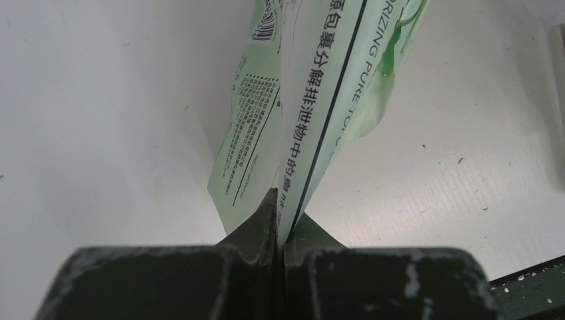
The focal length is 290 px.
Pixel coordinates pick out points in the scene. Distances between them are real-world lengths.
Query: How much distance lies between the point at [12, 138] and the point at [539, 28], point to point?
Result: Approximately 20.8 inches.
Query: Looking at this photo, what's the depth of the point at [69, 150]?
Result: Approximately 12.1 inches.
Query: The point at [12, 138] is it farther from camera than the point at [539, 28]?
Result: Yes.
